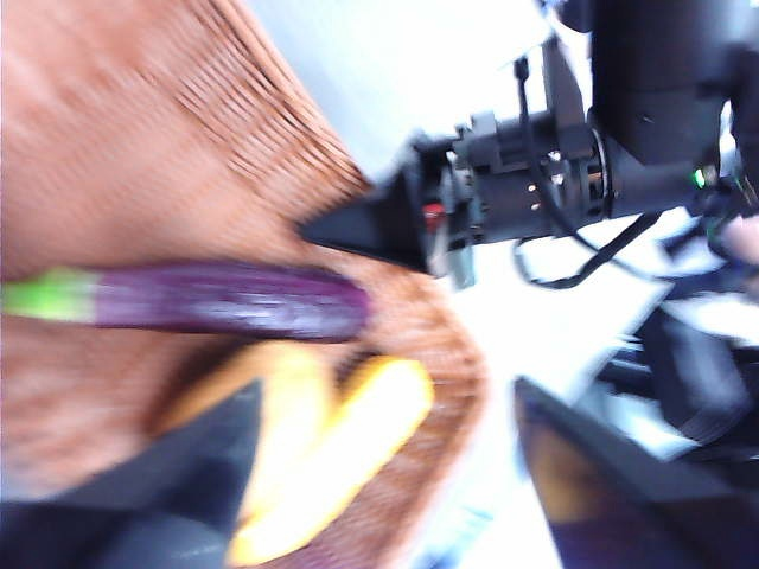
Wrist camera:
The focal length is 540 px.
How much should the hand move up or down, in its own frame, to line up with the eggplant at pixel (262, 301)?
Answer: Down 1.3 in.
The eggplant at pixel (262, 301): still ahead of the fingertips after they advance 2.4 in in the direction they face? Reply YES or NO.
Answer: YES
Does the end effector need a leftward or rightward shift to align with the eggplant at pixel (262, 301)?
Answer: Left.
